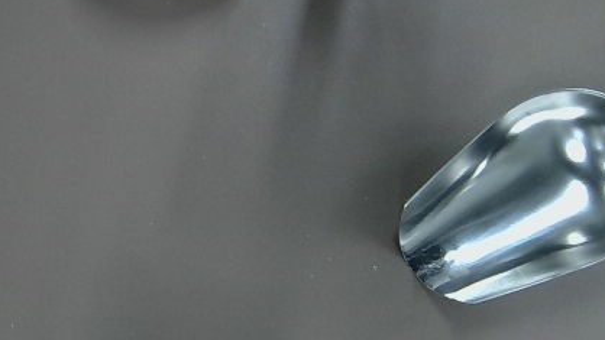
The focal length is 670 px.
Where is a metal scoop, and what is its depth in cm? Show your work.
Location: (559, 187)
Endpoints: (512, 110), (570, 270)
Apparent span = sqrt((570 - 512)^2 + (270 - 110)^2) = 170 px
Real span: about 9.6 cm
Depth = focal length * real span / apparent span = 670 * 9.6 / 170 = 37.8 cm
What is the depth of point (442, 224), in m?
0.393
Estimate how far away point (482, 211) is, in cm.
38.8
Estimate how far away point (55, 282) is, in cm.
42.0
